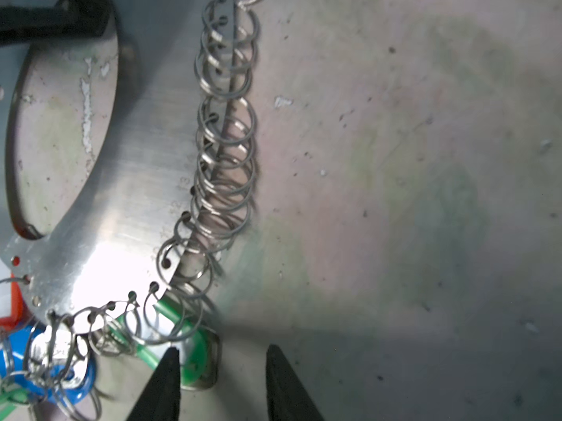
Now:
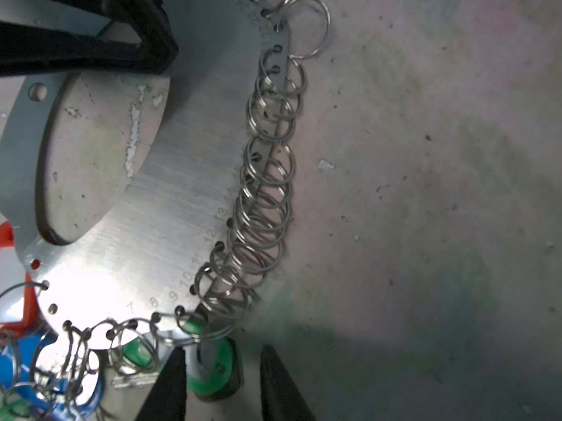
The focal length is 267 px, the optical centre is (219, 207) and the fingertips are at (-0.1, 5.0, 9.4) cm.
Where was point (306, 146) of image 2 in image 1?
[260, 86]
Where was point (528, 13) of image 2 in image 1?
out of view
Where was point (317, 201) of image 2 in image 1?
[277, 141]
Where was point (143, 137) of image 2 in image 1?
[96, 110]
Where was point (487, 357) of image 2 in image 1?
[479, 277]
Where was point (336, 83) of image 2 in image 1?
[284, 11]
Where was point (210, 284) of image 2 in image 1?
[180, 257]
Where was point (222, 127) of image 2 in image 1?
[175, 93]
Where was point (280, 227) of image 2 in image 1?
[246, 185]
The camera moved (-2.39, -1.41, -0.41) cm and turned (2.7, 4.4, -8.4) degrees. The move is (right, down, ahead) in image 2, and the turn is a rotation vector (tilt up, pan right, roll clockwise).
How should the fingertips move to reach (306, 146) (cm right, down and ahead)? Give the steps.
In image 1: (260, 86)
Lens distortion: small
With the camera's turn undone = (260, 86) rotated by (-2.7, -4.4, 8.4) degrees = (254, 108)
Parallax in x = 254 - 306 = -52 px
Pixels from centre = 254 - 219 = 35 px
Depth = (focal length * move right - pixels from centre * move ahead) / parallax = (267 * (-2.39) - 35 * (-0.41)) / (-52) = (-638.13 - (-14.35)) / (-52) = -623.78 / (-52) = 12.0 cm
Right of the camera = (x - centre x) * depth / focal length = (306 - 219) * 12.0 / 267 = 3.9 cm
Down from the camera = (y - centre y) * depth / focal length = (146 - 207) * 12.0 / 267 = -2.7 cm
From the fingertips = (right, down, depth) - fingertips = (3.9, -2.7, 12.0) - (-0.1, 5.0, 9.4) = (4.0, -7.7, 2.6) cm
Between the fingers? no
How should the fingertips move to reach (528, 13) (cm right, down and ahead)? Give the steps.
In image 1: out of view, so can't triangulate
Depth: about 11.8 cm
Right of the camera: about 13.7 cm
Down from the camera: about -8.1 cm
From the fingertips = (right, down, depth) - fingertips = (13.7, -8.1, 11.8) - (-0.1, 5.0, 9.4) = (13.8, -13.1, 2.4) cm
Between the fingers? no
